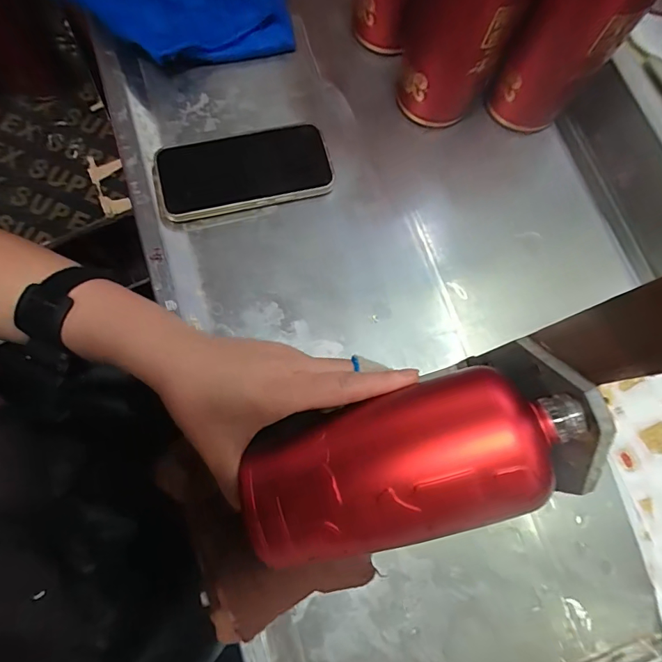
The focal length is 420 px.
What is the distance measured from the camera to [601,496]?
356 mm

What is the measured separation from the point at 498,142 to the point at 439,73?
0.100 metres

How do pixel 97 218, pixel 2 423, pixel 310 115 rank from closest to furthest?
pixel 2 423 → pixel 310 115 → pixel 97 218

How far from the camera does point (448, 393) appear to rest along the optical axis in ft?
0.789

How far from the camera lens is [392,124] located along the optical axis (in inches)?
17.04

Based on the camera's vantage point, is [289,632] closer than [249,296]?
Yes

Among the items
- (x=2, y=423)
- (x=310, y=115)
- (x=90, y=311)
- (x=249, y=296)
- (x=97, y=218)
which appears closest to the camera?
(x=2, y=423)

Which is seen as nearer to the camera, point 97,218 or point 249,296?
point 249,296

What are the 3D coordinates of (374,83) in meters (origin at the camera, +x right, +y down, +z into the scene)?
(0.043, -0.254, 0.441)

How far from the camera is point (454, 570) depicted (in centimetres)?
32.5

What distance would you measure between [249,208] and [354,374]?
207mm

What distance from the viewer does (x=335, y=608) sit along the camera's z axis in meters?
0.310

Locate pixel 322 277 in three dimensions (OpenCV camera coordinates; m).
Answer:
(-0.008, -0.048, 0.379)

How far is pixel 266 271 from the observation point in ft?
1.230

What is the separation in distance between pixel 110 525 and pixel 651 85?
2.037 ft

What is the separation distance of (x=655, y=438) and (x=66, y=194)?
0.689m

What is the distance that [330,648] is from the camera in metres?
0.305

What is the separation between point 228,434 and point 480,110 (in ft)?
1.294

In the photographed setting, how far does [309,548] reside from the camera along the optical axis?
233 millimetres

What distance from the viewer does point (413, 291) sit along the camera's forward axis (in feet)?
1.236

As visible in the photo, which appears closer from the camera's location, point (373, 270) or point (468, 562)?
point (468, 562)

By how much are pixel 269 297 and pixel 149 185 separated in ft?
0.487

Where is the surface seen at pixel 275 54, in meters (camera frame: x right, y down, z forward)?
(-0.057, -0.279, 0.428)
